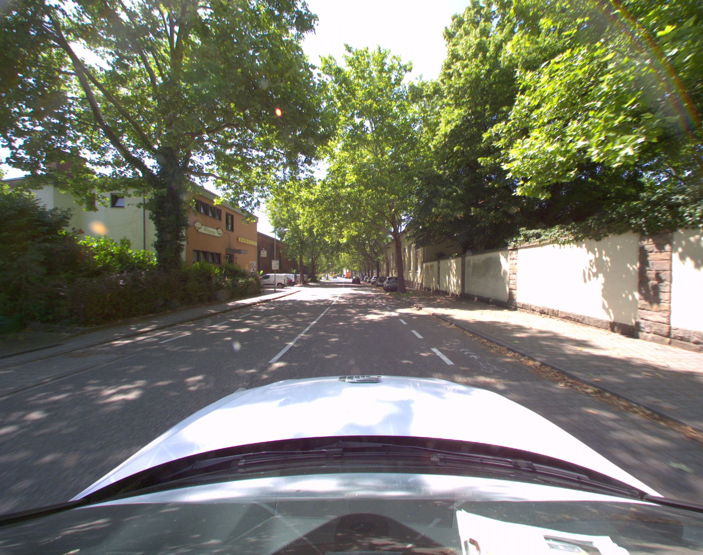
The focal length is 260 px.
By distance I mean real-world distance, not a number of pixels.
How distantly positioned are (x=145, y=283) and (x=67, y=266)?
2.96m

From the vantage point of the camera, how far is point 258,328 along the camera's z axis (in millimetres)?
7886

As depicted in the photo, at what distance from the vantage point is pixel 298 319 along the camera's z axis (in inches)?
376

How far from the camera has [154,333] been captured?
739 centimetres

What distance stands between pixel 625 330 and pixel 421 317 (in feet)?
17.2

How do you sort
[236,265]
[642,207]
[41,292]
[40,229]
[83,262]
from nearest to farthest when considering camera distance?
[642,207], [41,292], [40,229], [83,262], [236,265]

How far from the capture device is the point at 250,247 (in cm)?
2704

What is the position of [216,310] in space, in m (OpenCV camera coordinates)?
(-6.14, 1.50, 11.57)

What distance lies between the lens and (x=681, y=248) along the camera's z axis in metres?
5.02

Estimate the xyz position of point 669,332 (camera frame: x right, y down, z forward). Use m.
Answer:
(6.18, 1.10, 5.19)

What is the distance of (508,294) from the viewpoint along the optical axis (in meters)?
11.4

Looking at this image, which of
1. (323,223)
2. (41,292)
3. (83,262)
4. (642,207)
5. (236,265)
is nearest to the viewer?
(642,207)

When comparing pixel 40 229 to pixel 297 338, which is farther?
pixel 40 229

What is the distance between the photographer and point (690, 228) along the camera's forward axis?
4903 mm

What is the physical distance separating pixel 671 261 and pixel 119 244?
2009cm

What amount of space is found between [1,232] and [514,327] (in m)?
15.4

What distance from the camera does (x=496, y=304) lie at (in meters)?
12.4

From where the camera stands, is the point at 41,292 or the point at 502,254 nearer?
the point at 41,292

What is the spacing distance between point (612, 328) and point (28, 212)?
1715cm

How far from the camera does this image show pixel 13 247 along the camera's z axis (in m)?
7.94

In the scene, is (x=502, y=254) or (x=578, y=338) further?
(x=502, y=254)

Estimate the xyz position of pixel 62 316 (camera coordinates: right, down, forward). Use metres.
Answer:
(-8.54, 1.18, 7.65)

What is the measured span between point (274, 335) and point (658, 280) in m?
8.58
